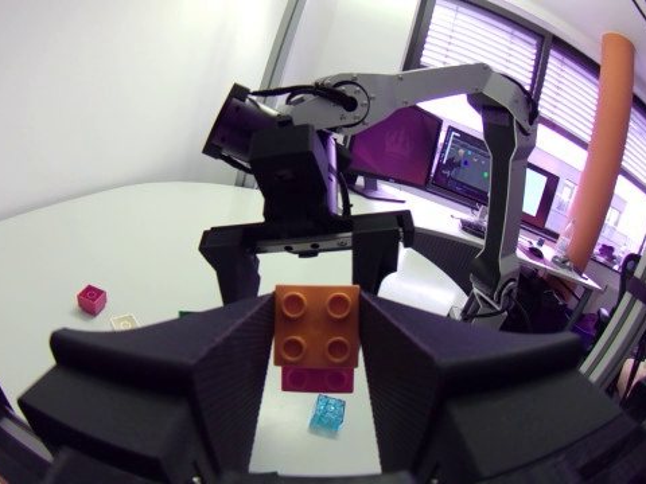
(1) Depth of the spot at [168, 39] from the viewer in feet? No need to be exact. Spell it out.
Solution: two feet
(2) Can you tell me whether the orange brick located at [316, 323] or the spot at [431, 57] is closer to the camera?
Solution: the orange brick located at [316, 323]
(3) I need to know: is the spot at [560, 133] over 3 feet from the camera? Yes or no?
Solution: yes
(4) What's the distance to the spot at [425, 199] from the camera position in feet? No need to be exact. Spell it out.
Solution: seven feet
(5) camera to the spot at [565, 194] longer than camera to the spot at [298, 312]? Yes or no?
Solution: yes
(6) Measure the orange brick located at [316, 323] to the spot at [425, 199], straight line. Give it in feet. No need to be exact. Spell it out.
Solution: seven feet
